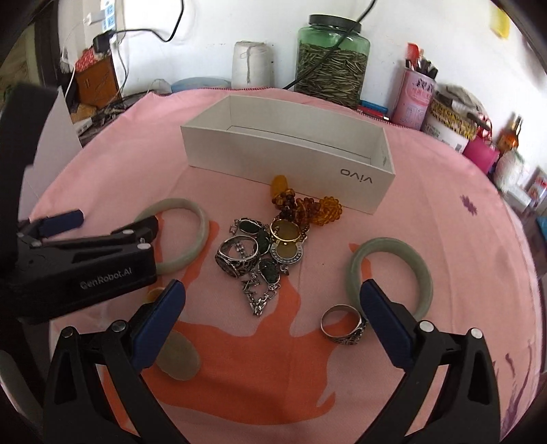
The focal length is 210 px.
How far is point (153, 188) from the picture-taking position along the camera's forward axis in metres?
0.180

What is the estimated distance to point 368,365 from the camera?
0.093 metres

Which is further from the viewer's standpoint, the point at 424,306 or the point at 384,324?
the point at 424,306

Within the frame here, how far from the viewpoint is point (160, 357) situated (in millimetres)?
91

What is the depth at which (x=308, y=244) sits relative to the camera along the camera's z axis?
147 millimetres

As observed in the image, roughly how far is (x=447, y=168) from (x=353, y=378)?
1.049 feet

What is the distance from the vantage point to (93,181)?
189 millimetres

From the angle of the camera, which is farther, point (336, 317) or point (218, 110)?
point (218, 110)

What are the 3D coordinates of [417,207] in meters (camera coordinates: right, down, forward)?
(0.148, -0.016, 0.175)

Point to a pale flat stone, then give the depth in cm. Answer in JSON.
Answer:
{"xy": [179, 357], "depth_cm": 9.3}

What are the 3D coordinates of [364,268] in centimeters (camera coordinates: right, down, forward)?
(6.5, 3.2, 13.5)

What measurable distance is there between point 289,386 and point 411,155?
0.303 m

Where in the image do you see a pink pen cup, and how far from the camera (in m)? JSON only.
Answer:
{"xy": [415, 92], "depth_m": 0.235}

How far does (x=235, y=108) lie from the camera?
0.226 m

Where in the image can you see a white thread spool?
(251, 65)

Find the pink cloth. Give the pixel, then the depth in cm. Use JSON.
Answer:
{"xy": [444, 212], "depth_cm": 17.4}

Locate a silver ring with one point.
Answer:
(343,328)

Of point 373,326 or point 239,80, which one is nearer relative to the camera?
point 373,326

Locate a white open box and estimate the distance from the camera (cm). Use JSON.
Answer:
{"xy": [291, 150], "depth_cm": 14.9}

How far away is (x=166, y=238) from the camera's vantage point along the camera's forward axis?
0.479 ft

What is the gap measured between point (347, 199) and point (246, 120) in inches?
6.27

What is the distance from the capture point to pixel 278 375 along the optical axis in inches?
3.63

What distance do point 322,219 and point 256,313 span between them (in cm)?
7.7
